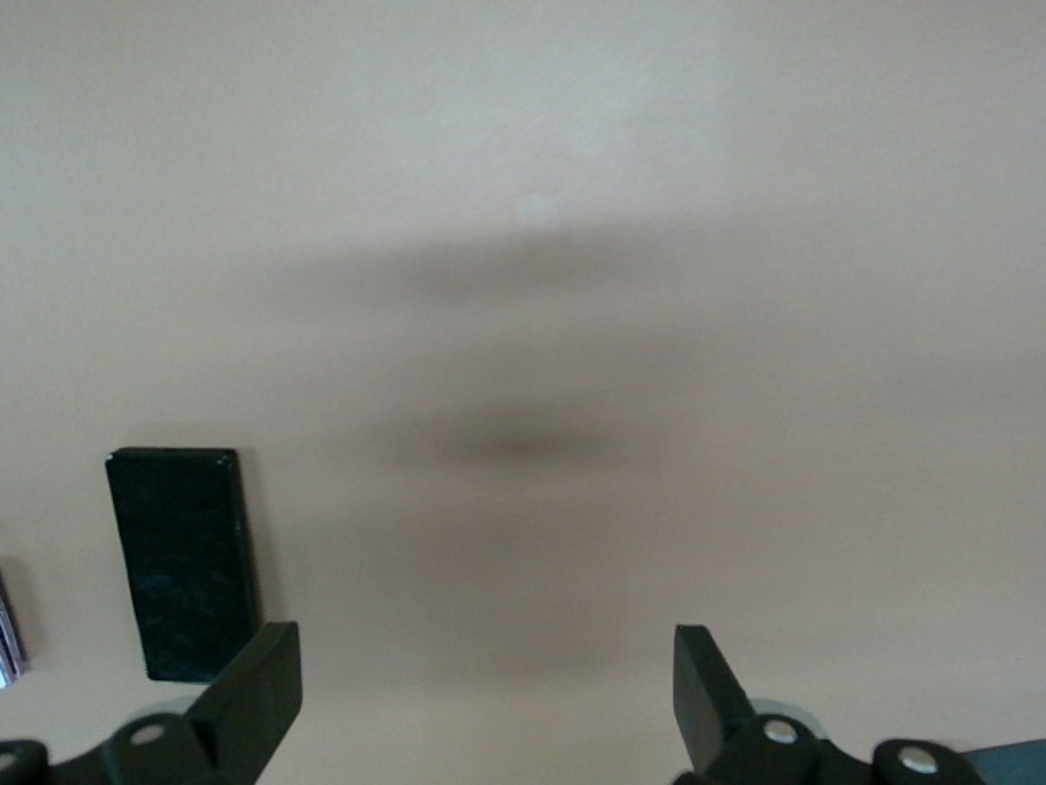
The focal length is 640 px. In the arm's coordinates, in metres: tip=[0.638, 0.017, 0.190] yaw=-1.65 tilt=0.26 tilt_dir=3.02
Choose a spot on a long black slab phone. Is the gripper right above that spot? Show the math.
Long black slab phone: pixel (180, 561)
Spot straight below the gripper: (512, 388)
Gap right in the image ≈ -0.200 m
Gap up in the image ≈ -0.100 m
Image right, in the arm's axes = (cos(yaw), sin(yaw)) = (cos(-1.65), sin(-1.65)) = (-0.079, -0.997)
Image up, in the arm's axes = (-sin(yaw), cos(yaw)) = (0.997, -0.079)
Move = gap right × image right + gap up × image up = -0.200 × (-0.079, -0.997) + (-0.100) × (0.997, -0.079) = (-0.084, 0.207) m
New position = tip + move = (0.638, 0.017) + (-0.084, 0.207) = (0.554, 0.224) m
Distance to move = √((-0.084)² + 0.207²) = 0.223 m
Lined up (within 0.02 m)? 0.223 ≥ 0.02, so no
